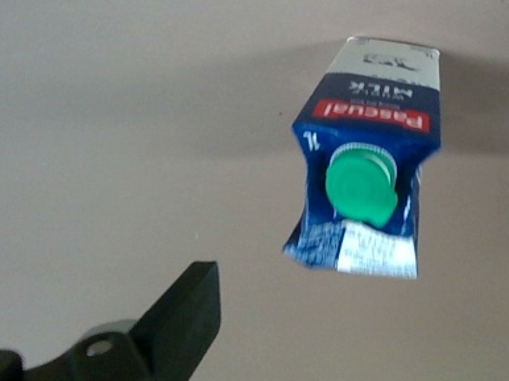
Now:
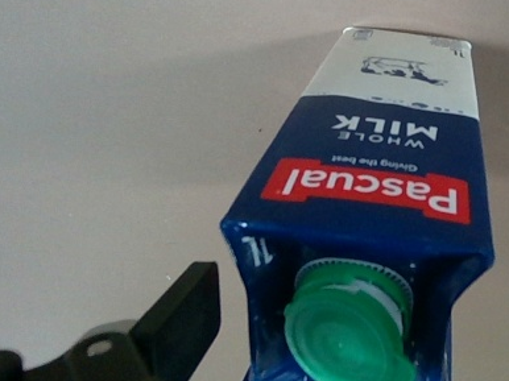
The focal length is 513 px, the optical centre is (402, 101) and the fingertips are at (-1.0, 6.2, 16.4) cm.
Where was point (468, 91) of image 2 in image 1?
[434, 75]
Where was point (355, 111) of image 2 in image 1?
[361, 80]
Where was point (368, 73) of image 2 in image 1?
[368, 62]
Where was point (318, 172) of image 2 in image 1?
[343, 106]
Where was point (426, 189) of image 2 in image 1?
[405, 116]
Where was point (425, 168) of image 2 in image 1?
[404, 107]
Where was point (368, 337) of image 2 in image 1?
[372, 181]
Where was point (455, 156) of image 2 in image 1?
[423, 104]
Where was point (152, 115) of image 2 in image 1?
[196, 100]
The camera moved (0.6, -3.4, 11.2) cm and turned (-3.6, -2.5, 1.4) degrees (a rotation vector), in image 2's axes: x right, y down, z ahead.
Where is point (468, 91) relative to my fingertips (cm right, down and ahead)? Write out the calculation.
In image 1: (434, 75)
Lens distortion: small
Corrected for the turn = (434, 75) rotated by (3.6, 2.5, -1.4) degrees = (456, 41)
Parallax in y = 41 − 91 = -50 px
Pixels from centre = 41 − 101 = -60 px
Depth = (focal length × move down − pixels from centre × move ahead) ÷ parallax = (513 × (-3.4) − (-60) × 11.2) ÷ (-50) = (-1744.2 − (-672)) ÷ (-50) = -1072.2 ÷ (-50) = 21.4 cm
Right of the camera = (x − centre x) × depth ÷ focal length = (468 − 402) × 21.4 ÷ 513 = 2.8 cm
Down from the camera = (y − centre y) × depth ÷ focal length = (91 − 101) × 21.4 ÷ 513 = -0.4 cm
Offset = (right, down, depth) − fingertips = (2.8, -0.4, 21.4) − (-1.0, 6.2, 16.4) = (3.8, -6.6, 5.0) cm
Between the fingers? no
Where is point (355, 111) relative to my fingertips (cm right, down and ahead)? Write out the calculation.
In image 1: (361, 80)
Lens distortion: small
Corrected for the turn = (361, 80) rotated by (3.6, 2.5, -1.4) degrees = (382, 48)
Parallax in y = 48 − 111 = -63 px
Pixels from centre = 48 − 101 = -53 px
Depth = (focal length × move down − pixels from centre × move ahead) ÷ parallax = (513 × (-3.4) − (-53) × 11.2) ÷ (-63) = (-1744.2 − (-593.6)) ÷ (-63) = -1150.6 ÷ (-63) = 18.3 cm
Right of the camera = (x − centre x) × depth ÷ focal length = (355 − 402) × 18.3 ÷ 513 = -1.7 cm
Down from the camera = (y − centre y) × depth ÷ focal length = (111 − 101) × 18.3 ÷ 513 = 0.4 cm
Offset = (right, down, depth) − fingertips = (-1.7, 0.4, 18.3) − (-1.0, 6.2, 16.4) = (-0.7, -5.8, 1.9) cm
Between the fingers? no
